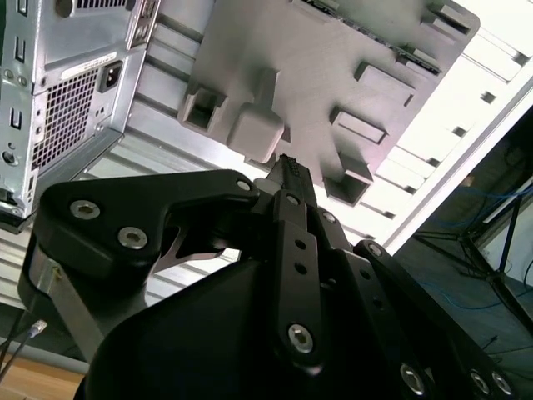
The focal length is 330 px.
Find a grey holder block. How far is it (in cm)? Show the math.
Pixel: (348, 191)
Endpoints: (336, 199), (360, 161)
Size in the image = √((360 − 336)² + (199 − 161)²) = 45 px
True size ≈ 4.8 cm
Distance from the camera = focal length × true size / size in the image = 330 × 4.8 / 45 = 35.2 cm
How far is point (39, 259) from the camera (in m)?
0.079
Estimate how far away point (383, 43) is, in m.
0.285
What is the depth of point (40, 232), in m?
0.075
